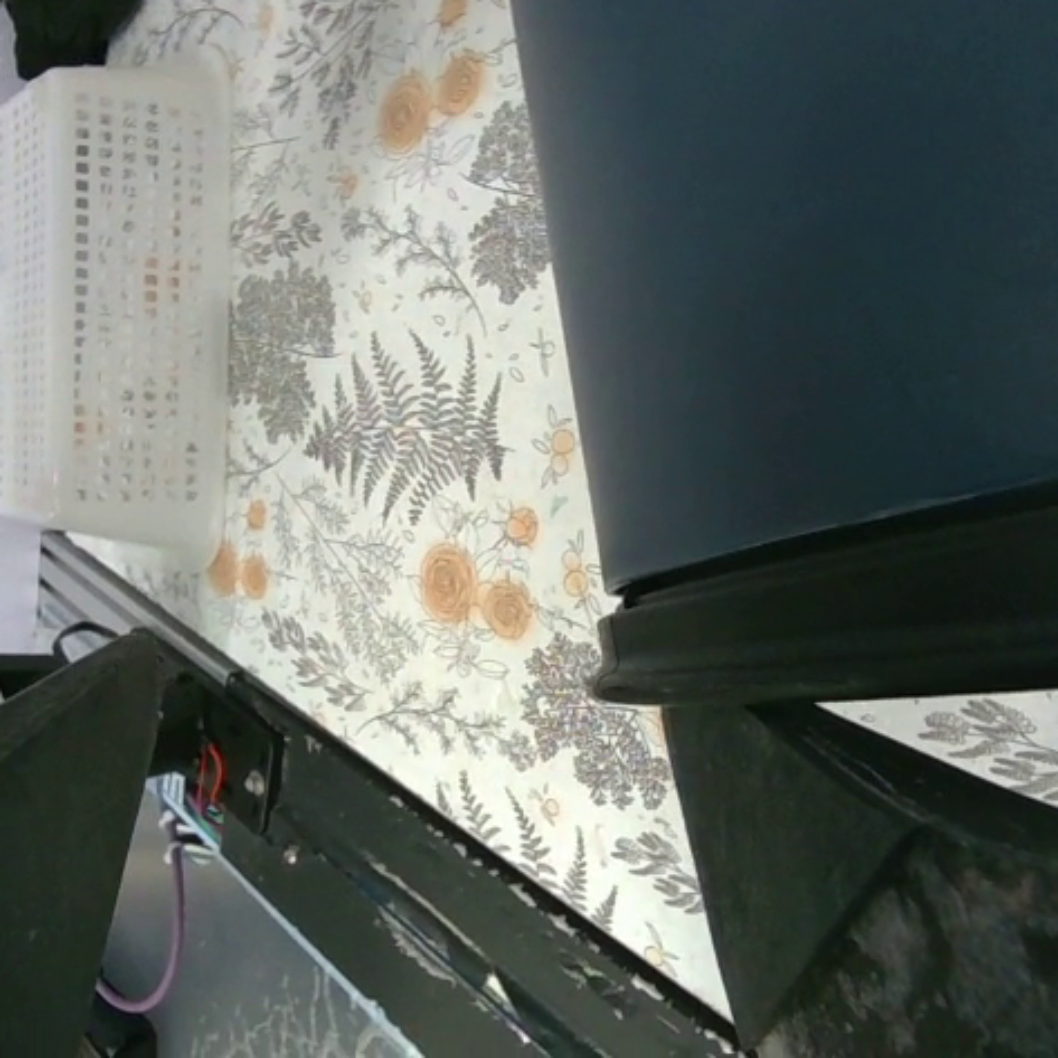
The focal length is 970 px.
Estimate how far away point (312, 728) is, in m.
0.572
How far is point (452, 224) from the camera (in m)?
0.466
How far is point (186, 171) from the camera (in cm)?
60.8
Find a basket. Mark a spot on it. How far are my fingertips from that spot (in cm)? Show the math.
Where the fingertips would meet: pixel (408, 651), depth ≈ 14.9 cm
Basket: pixel (92, 164), depth ≈ 57.7 cm
Ahead = object depth − fingertip depth = 57.7 − 14.9 = 42.8 cm
Right of the fingertips ≈ -19.2 cm
Down from the fingertips ≈ -23.9 cm
Straight-line distance = √(ahead² + right² + down²) = √(42.8² + (-19.2)² + (-23.9)²) = 52.6 cm
